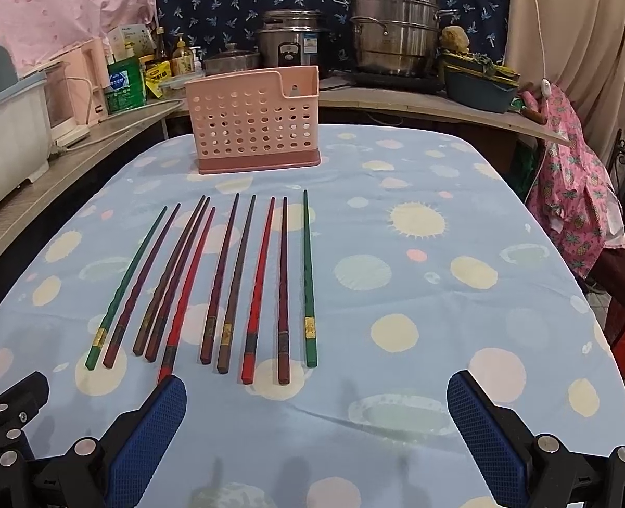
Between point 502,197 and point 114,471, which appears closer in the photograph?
point 114,471

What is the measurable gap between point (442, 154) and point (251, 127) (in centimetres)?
31.8

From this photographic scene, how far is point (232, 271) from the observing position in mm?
289

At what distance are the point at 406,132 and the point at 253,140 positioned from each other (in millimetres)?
328

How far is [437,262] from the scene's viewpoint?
288mm

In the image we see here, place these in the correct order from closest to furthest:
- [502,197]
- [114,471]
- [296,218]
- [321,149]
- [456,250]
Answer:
[114,471] < [456,250] < [296,218] < [502,197] < [321,149]

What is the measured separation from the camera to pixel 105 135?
0.55 metres

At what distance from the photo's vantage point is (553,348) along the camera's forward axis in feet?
0.66

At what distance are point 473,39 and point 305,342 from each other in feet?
4.24

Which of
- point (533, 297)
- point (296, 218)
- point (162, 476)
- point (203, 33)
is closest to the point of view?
point (162, 476)

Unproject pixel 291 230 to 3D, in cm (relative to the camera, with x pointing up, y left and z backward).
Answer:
(2.4, 2.2, -33.5)

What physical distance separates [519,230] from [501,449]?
0.34 meters

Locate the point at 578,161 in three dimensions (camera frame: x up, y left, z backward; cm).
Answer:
(32.2, -83.2, -73.1)

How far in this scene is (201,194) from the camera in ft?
1.35

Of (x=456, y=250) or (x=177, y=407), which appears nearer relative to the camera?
(x=177, y=407)

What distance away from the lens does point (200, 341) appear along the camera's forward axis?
22.9 cm

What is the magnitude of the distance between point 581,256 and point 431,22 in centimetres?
86.0

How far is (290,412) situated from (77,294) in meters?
0.26

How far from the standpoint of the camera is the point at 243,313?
0.25 m

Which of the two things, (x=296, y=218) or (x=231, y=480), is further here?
(x=296, y=218)

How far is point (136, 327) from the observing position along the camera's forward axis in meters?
0.24

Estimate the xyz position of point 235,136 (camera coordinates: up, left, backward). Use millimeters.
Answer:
(170, 110, -434)

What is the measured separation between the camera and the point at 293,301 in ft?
0.85
